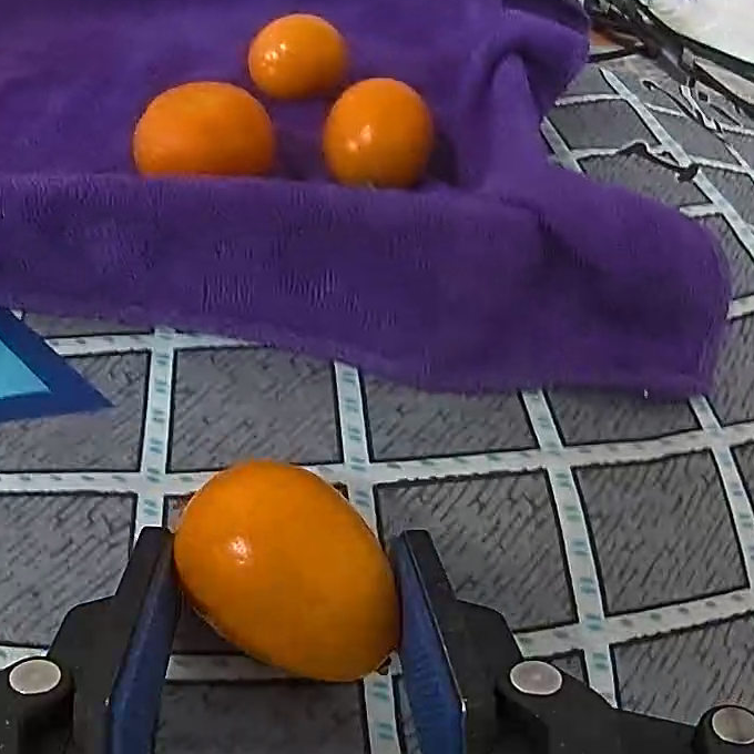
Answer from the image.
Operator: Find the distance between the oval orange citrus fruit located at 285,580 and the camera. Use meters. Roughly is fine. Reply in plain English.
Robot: From the lens, the oval orange citrus fruit located at 285,580 is about 0.10 m away.
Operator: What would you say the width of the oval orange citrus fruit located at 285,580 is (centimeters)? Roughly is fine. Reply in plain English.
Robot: The physical width of the oval orange citrus fruit located at 285,580 comes out to 3 cm.
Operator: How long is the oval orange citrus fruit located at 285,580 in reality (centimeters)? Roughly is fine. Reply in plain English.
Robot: Based on the photo, the length of the oval orange citrus fruit located at 285,580 is estimated at 4 cm.
